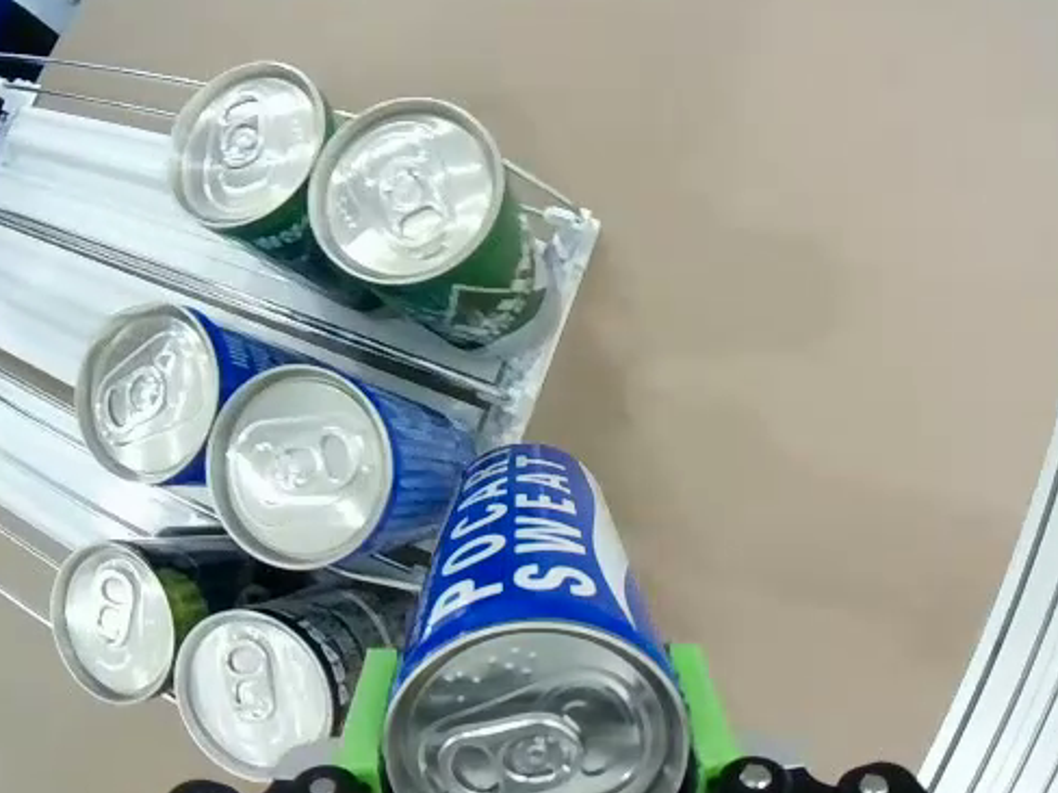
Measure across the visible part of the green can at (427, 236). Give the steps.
Real size ≈ 4.8 cm
Edges: (346, 272), (515, 199)
Apparent size = sqrt((515 - 346)^2 + (272 - 199)^2) = 184 px
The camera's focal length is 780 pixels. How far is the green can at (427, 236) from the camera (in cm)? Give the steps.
Distance from the camera = focal length * real size / apparent size = 780 * 4.8 / 184 = 20.3 cm
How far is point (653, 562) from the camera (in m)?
0.322
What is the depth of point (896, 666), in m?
0.306
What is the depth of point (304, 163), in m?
0.199
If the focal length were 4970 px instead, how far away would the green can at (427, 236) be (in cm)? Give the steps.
Distance from the camera = focal length * real size / apparent size = 4970 * 4.8 / 184 = 129.7 cm
